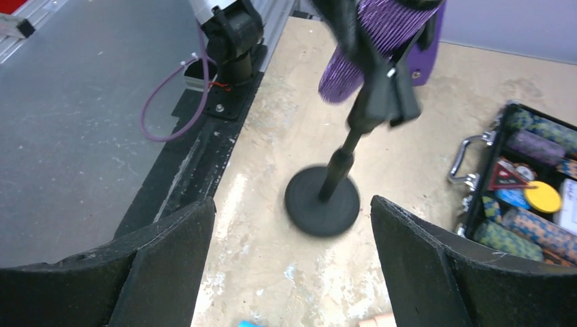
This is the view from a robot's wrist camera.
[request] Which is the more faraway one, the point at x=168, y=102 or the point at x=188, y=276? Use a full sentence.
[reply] For the point at x=168, y=102 versus the point at x=188, y=276, the deeper object is the point at x=168, y=102.
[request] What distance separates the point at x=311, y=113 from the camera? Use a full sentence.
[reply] From the viewpoint of this photo, the point at x=311, y=113 is 53.7 centimetres away.
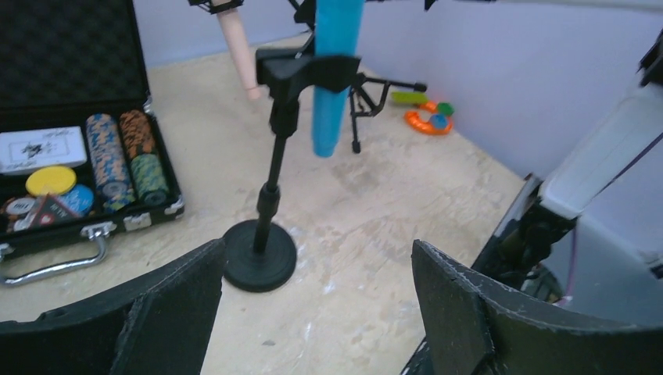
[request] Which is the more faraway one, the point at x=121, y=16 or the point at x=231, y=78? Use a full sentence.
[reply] For the point at x=121, y=16 versus the point at x=231, y=78, the deeper object is the point at x=231, y=78.
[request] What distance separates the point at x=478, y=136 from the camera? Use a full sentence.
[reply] From the viewpoint of this photo, the point at x=478, y=136 is 83.7 centimetres away.
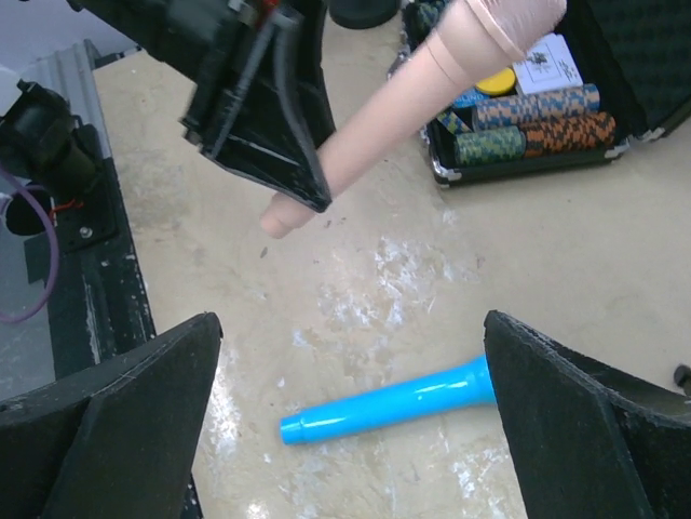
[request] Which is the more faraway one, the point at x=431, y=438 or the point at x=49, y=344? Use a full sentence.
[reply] For the point at x=431, y=438 versus the point at x=49, y=344, the deeper object is the point at x=49, y=344.
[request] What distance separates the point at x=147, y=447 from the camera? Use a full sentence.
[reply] From the viewpoint of this photo, the point at x=147, y=447 is 9.8 centimetres away.
